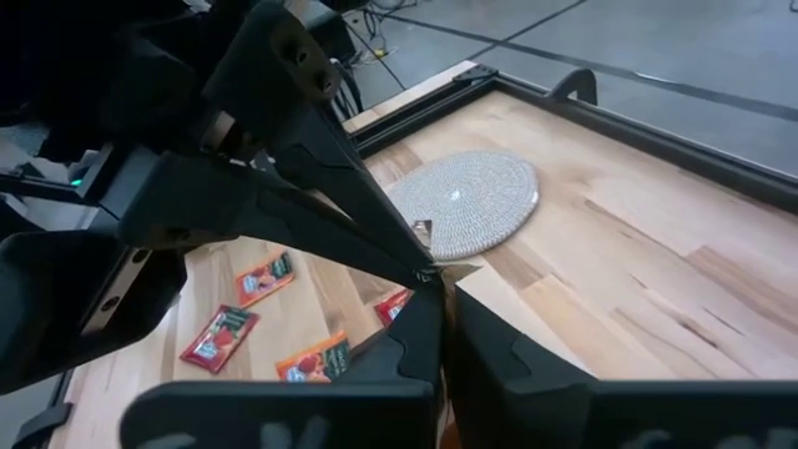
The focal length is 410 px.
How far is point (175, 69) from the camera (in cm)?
10.7
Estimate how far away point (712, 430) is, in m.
0.037
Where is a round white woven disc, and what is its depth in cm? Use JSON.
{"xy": [469, 192], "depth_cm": 49.2}
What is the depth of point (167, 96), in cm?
10.9
